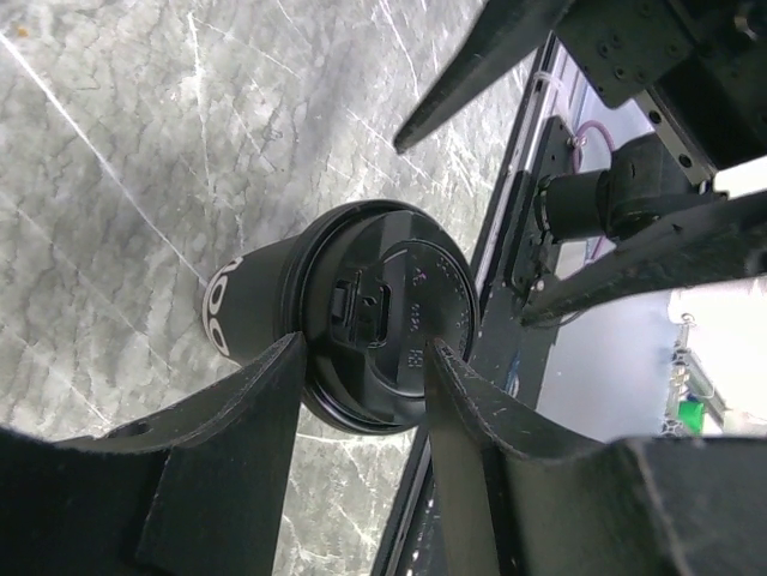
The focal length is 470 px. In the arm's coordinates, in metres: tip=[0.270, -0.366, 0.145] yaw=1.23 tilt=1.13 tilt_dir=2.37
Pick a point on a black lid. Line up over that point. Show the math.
Black lid: pixel (390, 287)
Where the gripper would land: (348, 345)
Offset right in the image ≈ 0.015 m
Offset up in the image ≈ 0.020 m
Image right, in the arm's axes = (cos(yaw), sin(yaw)) = (cos(1.23), sin(1.23)) = (0.334, 0.942)
Image up, in the arm's axes = (-sin(yaw), cos(yaw)) = (-0.942, 0.334)
Move = offset right × image right + offset up × image up = 0.015 × (0.334, 0.942) + 0.020 × (-0.942, 0.334) = (-0.014, 0.021) m
New position = tip + move = (0.270, -0.366) + (-0.014, 0.021) = (0.256, -0.345) m
Distance to move = √((-0.014)² + 0.021²) = 0.025 m
Lined up before moving (within 0.02 m)? 0.025 ≥ 0.02, so no
